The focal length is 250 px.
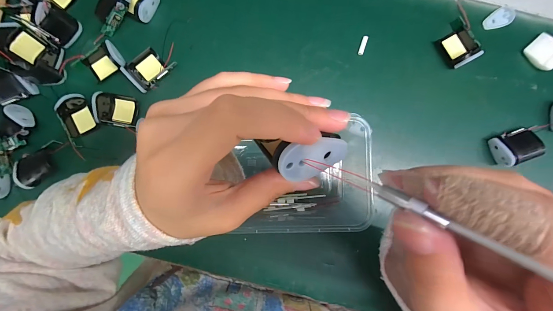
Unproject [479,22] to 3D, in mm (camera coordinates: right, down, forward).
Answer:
(248, -162, 309)

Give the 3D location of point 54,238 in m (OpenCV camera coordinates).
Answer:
(-0.162, 0.060, 0.185)

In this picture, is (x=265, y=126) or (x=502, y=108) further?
(x=502, y=108)

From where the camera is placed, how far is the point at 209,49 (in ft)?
1.028

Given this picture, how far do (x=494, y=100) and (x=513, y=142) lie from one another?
0.193 ft

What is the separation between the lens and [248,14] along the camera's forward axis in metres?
0.312

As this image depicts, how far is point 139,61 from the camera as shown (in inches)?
11.81

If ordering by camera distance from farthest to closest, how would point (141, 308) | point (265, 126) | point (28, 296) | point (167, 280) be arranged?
point (167, 280), point (141, 308), point (28, 296), point (265, 126)

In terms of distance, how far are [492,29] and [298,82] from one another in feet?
0.791

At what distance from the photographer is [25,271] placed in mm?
200

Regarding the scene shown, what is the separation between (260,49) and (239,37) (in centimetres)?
3.1

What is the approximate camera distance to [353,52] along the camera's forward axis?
0.307 m

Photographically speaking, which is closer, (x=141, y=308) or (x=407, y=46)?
(x=141, y=308)

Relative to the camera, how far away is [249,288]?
0.978 ft

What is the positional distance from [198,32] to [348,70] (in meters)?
0.191

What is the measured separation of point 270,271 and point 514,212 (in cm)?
26.8

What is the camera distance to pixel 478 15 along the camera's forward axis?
307 mm

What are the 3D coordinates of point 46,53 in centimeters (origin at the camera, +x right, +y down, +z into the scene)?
(-26.3, -11.6, 29.0)

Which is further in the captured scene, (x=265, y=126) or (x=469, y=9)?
(x=469, y=9)

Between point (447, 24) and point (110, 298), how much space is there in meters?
0.477

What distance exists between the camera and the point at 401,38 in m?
0.306

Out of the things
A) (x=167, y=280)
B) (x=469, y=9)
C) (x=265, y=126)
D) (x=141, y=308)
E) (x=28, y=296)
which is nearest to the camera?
(x=265, y=126)

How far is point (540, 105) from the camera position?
309 mm
